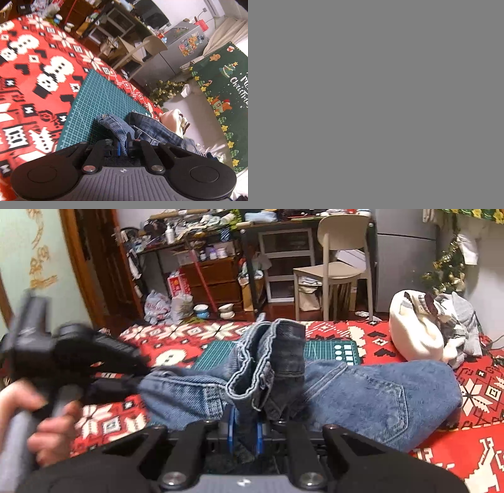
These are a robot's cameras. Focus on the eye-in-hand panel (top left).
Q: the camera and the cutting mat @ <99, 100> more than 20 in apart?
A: no
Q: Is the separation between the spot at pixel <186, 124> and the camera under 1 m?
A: yes
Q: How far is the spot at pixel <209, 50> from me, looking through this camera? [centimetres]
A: 119.6
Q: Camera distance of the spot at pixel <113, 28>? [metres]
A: 1.534
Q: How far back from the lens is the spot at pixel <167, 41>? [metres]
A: 1.469
